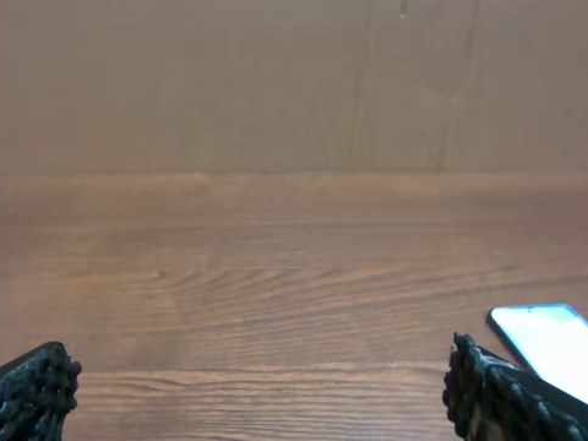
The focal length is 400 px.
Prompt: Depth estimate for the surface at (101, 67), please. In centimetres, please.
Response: 52.7 cm

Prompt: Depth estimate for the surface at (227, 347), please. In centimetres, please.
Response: 31.4 cm

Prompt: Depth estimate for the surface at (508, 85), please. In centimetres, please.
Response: 60.5 cm

